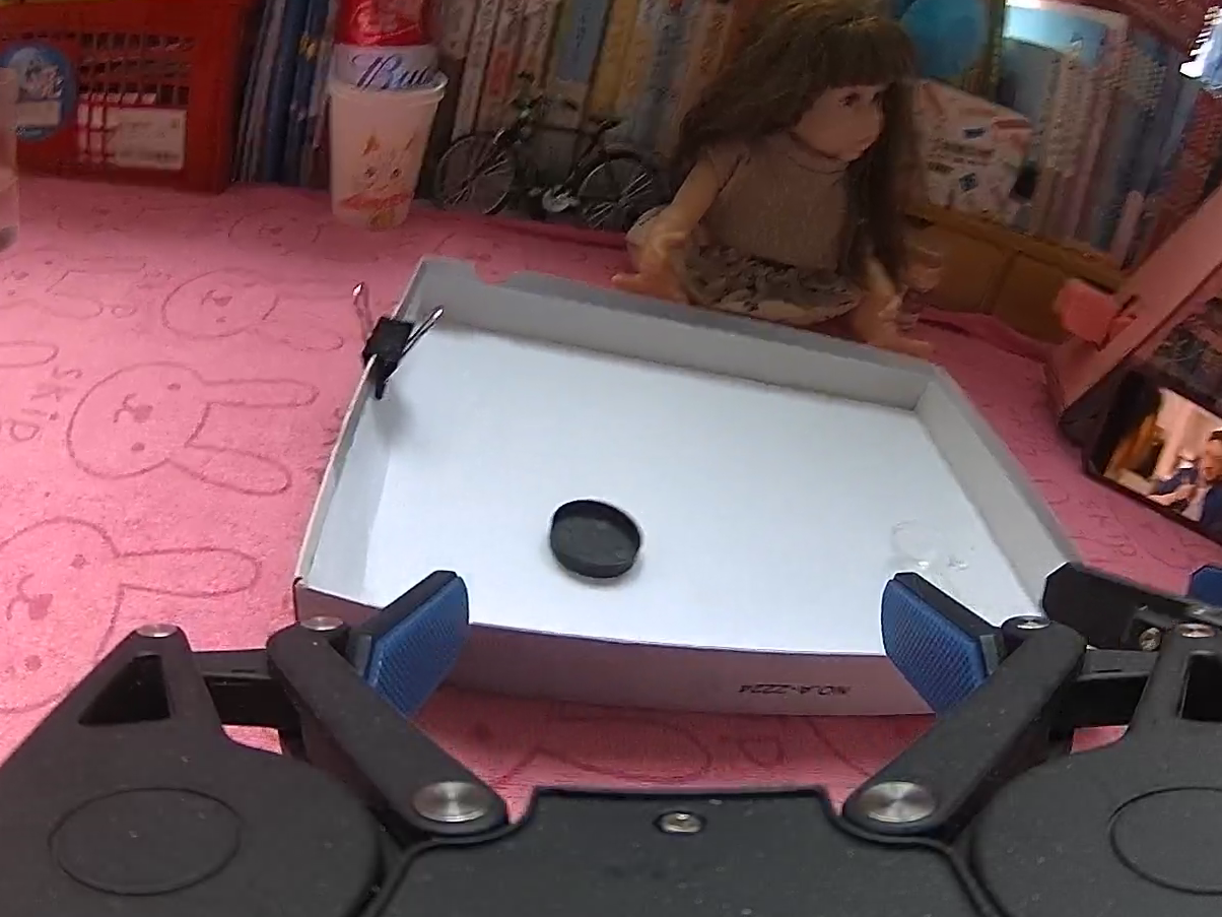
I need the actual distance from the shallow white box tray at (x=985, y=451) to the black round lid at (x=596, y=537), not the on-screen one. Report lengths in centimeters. 23
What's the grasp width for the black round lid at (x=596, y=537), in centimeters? 3
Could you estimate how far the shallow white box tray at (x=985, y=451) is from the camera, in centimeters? 39
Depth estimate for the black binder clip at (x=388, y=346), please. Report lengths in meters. 0.29
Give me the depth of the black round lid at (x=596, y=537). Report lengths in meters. 0.28
